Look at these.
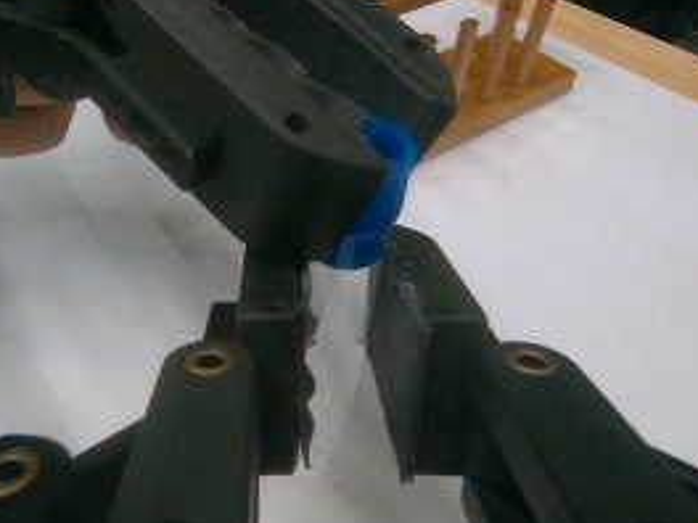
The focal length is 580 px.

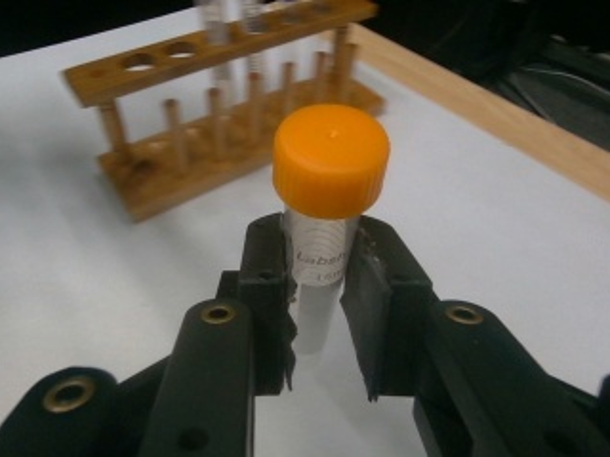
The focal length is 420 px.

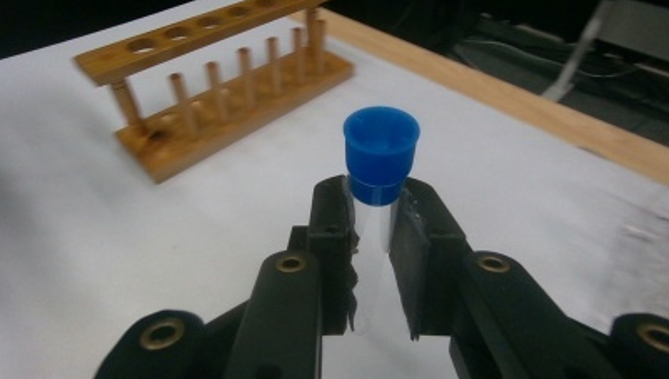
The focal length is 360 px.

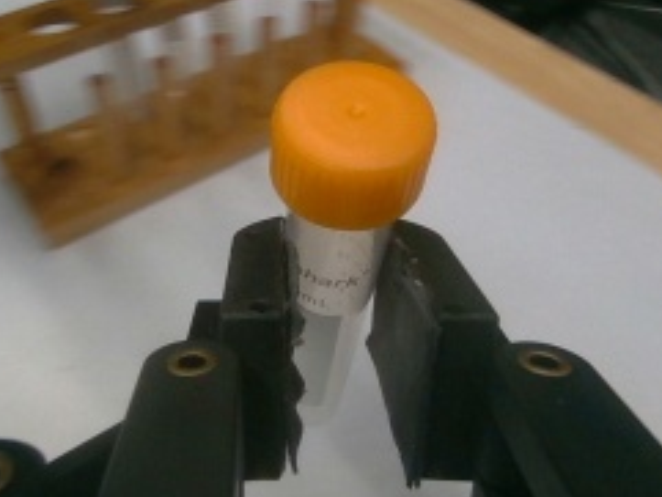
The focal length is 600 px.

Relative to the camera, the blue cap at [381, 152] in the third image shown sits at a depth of six centimetres.
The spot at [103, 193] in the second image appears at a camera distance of twenty-nine centimetres.
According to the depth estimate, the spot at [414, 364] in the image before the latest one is twenty centimetres from the camera.
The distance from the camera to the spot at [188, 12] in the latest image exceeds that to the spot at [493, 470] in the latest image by twenty centimetres.
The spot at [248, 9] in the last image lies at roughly forty-three centimetres from the camera.
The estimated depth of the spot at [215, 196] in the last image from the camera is thirty-one centimetres.
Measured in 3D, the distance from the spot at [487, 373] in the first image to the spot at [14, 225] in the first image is twenty-nine centimetres.
